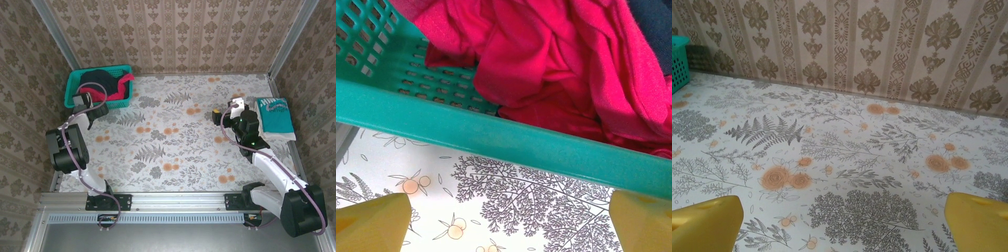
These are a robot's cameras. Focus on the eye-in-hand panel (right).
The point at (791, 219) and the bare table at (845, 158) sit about 0.136 m from each other.
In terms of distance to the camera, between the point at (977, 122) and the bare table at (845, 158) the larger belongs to the point at (977, 122).
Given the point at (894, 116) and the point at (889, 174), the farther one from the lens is the point at (894, 116).
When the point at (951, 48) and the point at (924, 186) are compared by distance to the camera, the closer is the point at (924, 186).
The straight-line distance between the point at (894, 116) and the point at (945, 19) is 0.216 m.
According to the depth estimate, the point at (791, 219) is 0.286 m from the camera.
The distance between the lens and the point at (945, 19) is 0.398 m.
